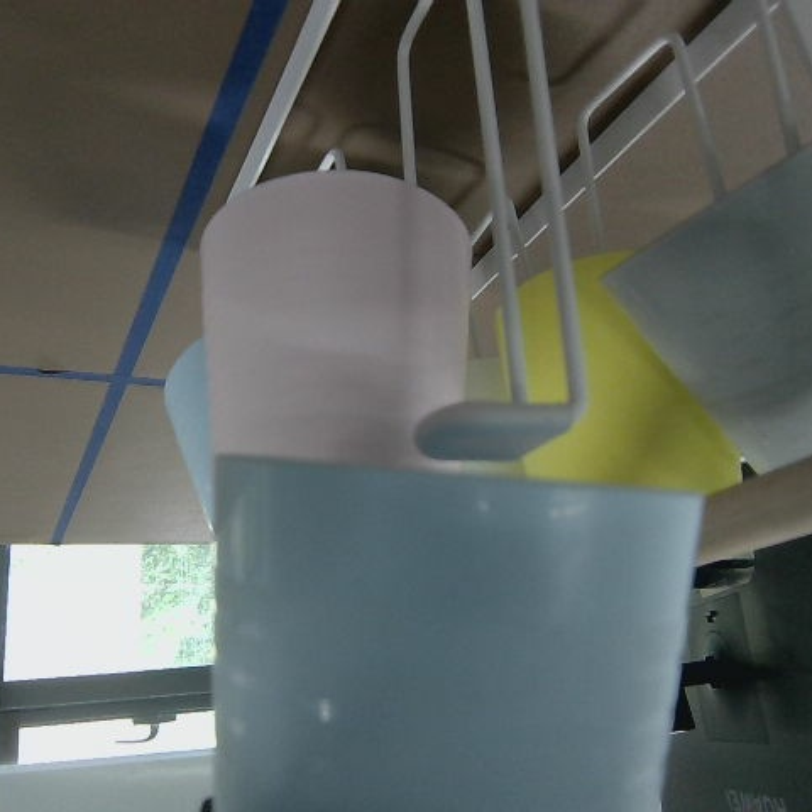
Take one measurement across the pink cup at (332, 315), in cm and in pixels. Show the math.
Actual size ≈ 6.8 cm
Opposite edges: (202, 311), (468, 321)
Size in the image = √((468 - 202)² + (321 - 311)²) = 266 px
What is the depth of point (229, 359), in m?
0.186
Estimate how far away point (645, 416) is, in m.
0.213
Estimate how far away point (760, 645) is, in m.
0.638
